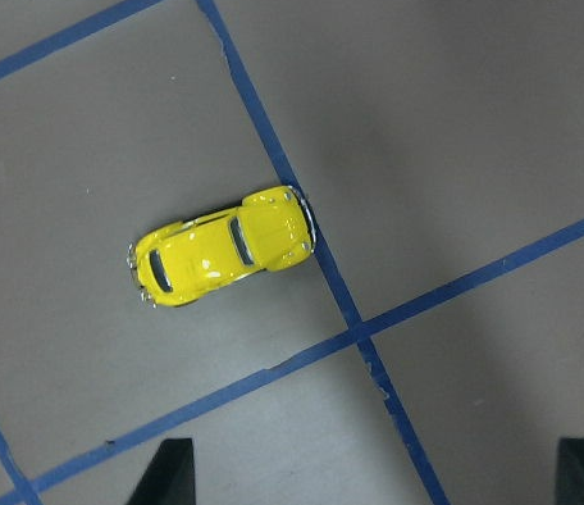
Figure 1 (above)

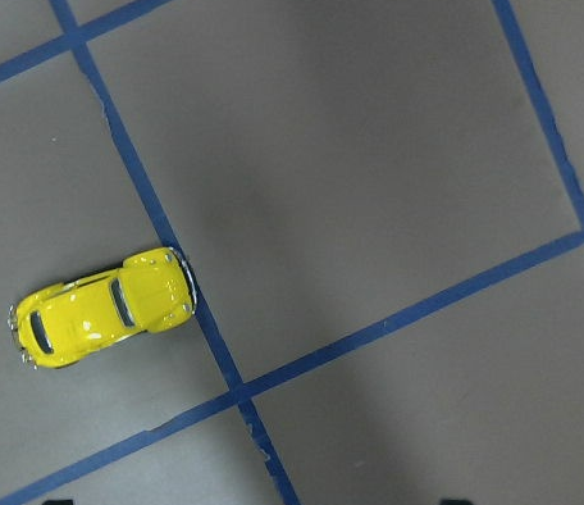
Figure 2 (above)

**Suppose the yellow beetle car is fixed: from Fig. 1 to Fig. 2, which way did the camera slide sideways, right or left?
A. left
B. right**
B. right

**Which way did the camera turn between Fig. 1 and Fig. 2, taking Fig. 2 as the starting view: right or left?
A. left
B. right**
A. left

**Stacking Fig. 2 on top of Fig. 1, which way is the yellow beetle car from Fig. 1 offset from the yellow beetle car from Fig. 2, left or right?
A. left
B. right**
B. right

